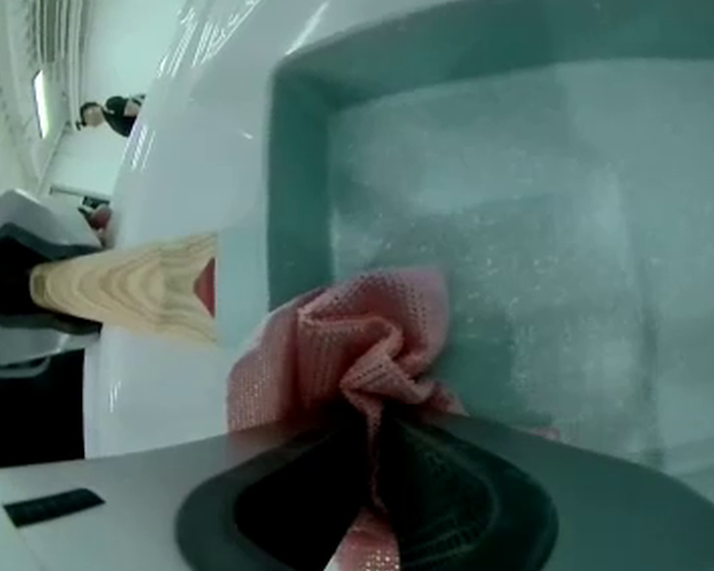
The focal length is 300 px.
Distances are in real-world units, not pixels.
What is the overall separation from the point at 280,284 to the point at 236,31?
163 mm

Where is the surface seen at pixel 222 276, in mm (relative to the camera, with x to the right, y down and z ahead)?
(-46, -3, 100)

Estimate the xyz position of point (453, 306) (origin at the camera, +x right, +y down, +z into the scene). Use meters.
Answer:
(0.032, 0.007, 0.099)

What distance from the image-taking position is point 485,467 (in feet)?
0.216

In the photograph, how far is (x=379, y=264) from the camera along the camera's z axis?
110 millimetres

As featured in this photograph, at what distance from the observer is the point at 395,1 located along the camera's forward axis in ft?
0.324

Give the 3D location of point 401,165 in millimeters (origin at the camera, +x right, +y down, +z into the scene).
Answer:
(16, -44, 106)

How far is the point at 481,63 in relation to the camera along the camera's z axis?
3.34 inches

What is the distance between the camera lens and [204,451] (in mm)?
74

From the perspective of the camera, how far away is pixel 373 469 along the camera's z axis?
0.105m

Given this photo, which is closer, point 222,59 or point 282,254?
point 282,254

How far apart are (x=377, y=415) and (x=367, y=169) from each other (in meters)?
0.089

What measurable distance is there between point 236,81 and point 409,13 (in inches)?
4.66

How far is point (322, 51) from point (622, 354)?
14.2cm

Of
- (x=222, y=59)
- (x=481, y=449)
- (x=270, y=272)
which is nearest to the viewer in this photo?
(x=481, y=449)

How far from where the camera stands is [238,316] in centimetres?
9.9

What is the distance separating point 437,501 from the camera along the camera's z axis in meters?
0.078

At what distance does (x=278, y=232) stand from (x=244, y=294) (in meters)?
0.023

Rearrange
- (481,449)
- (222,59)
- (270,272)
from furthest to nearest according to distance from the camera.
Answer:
(222,59) → (270,272) → (481,449)

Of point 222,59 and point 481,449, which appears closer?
point 481,449

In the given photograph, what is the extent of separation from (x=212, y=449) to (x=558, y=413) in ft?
0.345

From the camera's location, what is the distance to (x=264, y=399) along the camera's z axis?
0.096 m
